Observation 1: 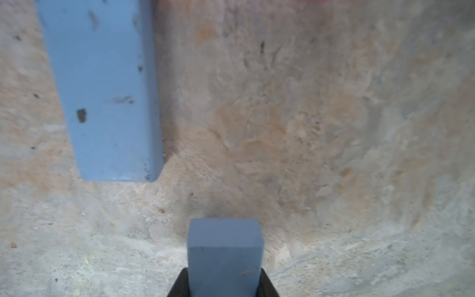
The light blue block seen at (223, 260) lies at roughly 6.7 cm from the camera.
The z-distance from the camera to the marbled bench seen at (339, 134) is 9.1 cm.
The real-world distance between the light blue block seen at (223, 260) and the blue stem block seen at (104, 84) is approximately 6.9 cm.
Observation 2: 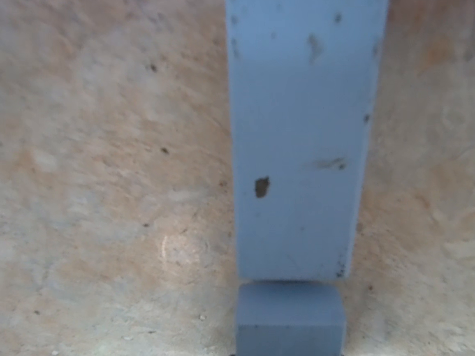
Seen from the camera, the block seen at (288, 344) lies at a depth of 6.6 cm.
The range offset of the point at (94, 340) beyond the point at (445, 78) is 4.0 cm.
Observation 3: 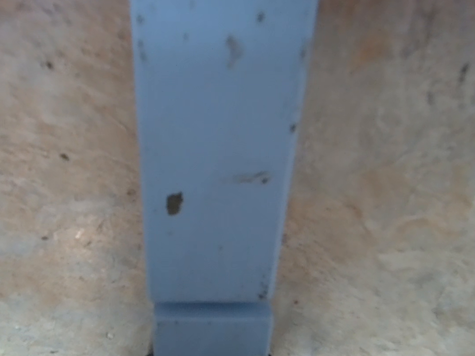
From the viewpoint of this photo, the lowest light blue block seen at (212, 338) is 6.9 cm away.
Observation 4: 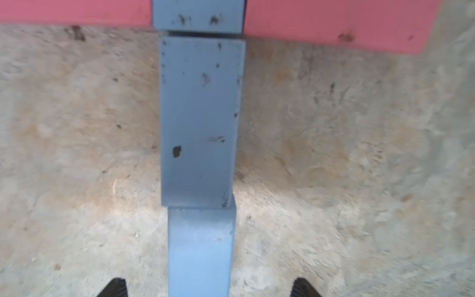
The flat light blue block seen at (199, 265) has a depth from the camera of 11.3 cm.
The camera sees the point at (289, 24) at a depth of 8.4 cm.
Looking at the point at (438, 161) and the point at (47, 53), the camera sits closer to the point at (47, 53).
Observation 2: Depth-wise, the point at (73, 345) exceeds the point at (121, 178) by 2.2 cm.
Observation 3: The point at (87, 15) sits 5.6 cm from the camera.
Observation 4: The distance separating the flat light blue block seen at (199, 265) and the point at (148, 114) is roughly 6.7 cm.
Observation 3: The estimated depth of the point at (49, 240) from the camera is 7.1 cm.
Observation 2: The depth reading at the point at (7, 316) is 10.2 cm.
